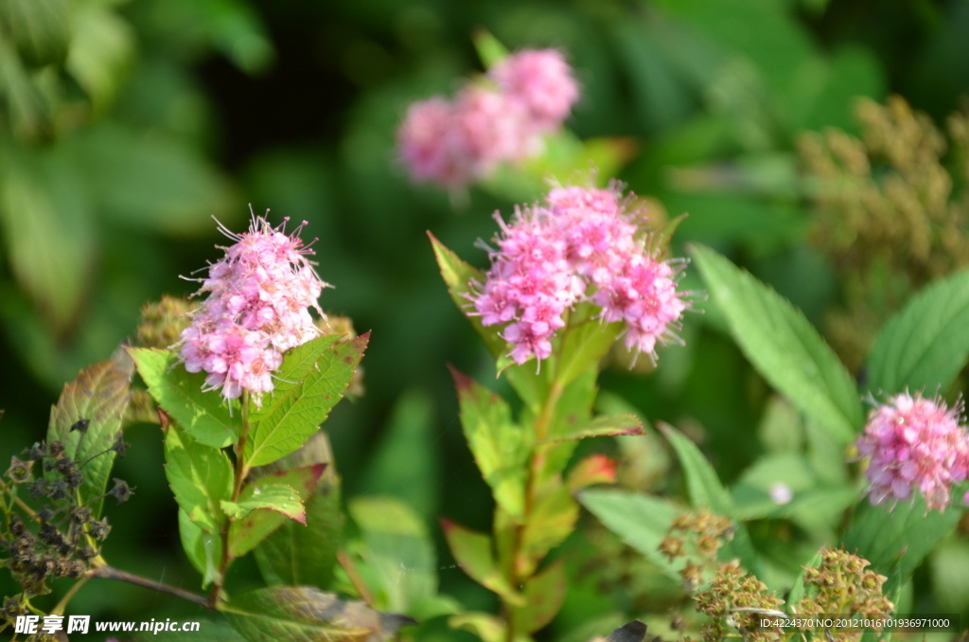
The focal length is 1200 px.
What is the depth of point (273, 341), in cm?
22.4
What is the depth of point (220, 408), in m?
0.229
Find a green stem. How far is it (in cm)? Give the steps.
Location: (236, 496)
Edges: (214, 607), (247, 390)
Size in the image = √((247 - 214)² + (607 - 390)²) = 219 px
True size ≈ 4.2 cm
Depth = focal length × true size / size in the image = 1200 × 4.2 / 219 = 23.0 cm
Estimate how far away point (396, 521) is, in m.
0.301
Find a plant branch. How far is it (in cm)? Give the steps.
Location: (146, 584)
Edges: (89, 572), (211, 605)
Size in the image = √((211 - 89)² + (605 - 572)²) = 126 px
True size ≈ 2.4 cm
Depth = focal length × true size / size in the image = 1200 × 2.4 / 126 = 22.9 cm
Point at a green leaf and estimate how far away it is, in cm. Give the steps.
Location: (782, 347)
Edges: (695, 247), (857, 430)
Size in the image = √((857 - 695)² + (430 - 247)²) = 244 px
True size ≈ 6.0 cm
Depth = focal length × true size / size in the image = 1200 × 6.0 / 244 = 29.5 cm
